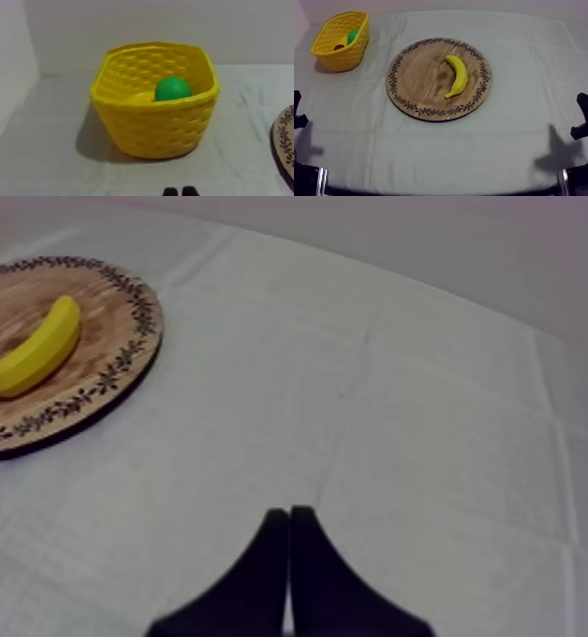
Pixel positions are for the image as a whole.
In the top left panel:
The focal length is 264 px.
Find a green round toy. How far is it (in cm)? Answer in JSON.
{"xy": [173, 89], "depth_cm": 47.6}
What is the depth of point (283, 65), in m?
0.68
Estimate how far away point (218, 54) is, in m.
0.68
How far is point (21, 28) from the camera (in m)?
0.56
